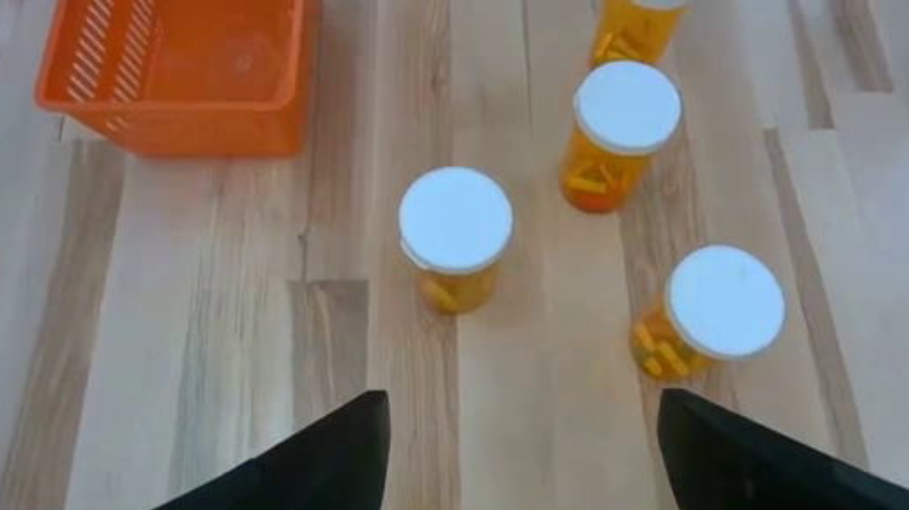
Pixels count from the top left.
**How far must the arm move sideways so the gripper is aligned with the round white cap at [724, 297]? Round it. Answer in a sentence.**
The left/right displacement of the round white cap at [724, 297] relative to the tool tip is 8 centimeters to the right.

**TCP to the stray bottle at [627, 96], side/vertical/depth components? Round it. Answer in a sentence.**
The move that takes the tool tip to the stray bottle at [627, 96], in its own frame, is 5 centimeters to the right, 6 centimeters up and 17 centimeters forward.

**Is the orange basket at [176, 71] on the left or right of the gripper as seen in the photo? Answer in a sentence.**
With the gripper as reference, the orange basket sits to the left.

**What depth does the camera see the orange basket at? Round it. Answer in a sentence.**
The camera is separated from the orange basket by 31 centimeters.

**What's the approach-axis offset to the round white cap at [724, 297] from the fingertips? Round it. Answer in a sentence.**
The approach-axis offset between the TCP and the round white cap at [724, 297] is 11 centimeters.

**by how far is the orange basket above or below the gripper axis in the wrist cam image
Round it. Answer in a sentence.**
In the end effector frame, the vertical misalignment between the approach axis and the orange basket is 8 centimeters up.

